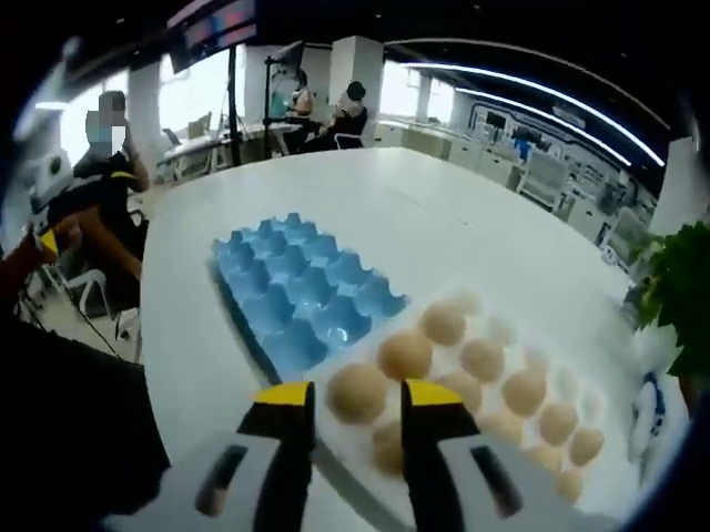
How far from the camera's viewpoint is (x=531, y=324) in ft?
0.852

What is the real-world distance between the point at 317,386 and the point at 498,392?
0.482 ft

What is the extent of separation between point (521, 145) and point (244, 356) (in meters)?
3.716

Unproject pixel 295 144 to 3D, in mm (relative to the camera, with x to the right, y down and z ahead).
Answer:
(-697, -1437, 2234)

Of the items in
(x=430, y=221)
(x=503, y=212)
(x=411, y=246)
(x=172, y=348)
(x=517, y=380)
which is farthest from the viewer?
(x=503, y=212)

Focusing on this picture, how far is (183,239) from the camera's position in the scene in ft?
1.097

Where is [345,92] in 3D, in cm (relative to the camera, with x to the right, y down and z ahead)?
(-13.6, -190.7, 189.9)

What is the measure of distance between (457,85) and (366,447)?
27.488ft

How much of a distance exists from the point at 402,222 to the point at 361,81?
439.5cm

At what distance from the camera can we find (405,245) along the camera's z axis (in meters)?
0.373

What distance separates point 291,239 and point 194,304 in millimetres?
153

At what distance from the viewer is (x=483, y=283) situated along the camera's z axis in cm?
31.8

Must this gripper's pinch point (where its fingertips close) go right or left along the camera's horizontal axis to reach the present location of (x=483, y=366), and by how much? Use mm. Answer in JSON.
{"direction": "right", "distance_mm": 90}

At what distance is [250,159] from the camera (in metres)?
1.928

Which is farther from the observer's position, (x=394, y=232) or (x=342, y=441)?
(x=394, y=232)

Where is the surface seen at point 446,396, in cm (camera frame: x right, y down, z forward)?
(3.9, 5.4, 8.8)

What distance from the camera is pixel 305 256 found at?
0.266 meters

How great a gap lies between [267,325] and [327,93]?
17.467 feet

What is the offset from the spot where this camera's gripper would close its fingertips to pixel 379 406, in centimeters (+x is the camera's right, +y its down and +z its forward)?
(0.3, 3.3, 1.0)

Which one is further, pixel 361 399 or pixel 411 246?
pixel 411 246

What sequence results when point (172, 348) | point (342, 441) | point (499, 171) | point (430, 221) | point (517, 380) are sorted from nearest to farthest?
point (342, 441) < point (517, 380) < point (172, 348) < point (430, 221) < point (499, 171)

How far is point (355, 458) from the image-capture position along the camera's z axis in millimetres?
117

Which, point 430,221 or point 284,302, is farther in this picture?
point 430,221

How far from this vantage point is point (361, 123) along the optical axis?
200.7cm

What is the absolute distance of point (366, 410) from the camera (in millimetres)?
133

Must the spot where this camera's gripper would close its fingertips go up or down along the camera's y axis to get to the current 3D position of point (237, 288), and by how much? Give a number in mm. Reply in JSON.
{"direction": "up", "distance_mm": 40}

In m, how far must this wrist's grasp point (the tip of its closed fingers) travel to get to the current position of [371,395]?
0.024
